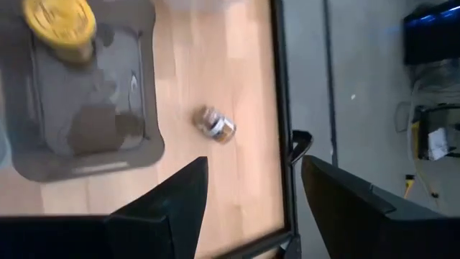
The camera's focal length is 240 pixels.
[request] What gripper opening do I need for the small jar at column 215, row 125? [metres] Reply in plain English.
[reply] Approximately 0.043 meters.
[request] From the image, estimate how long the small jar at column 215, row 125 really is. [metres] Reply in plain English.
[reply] Looks like 0.071 meters.
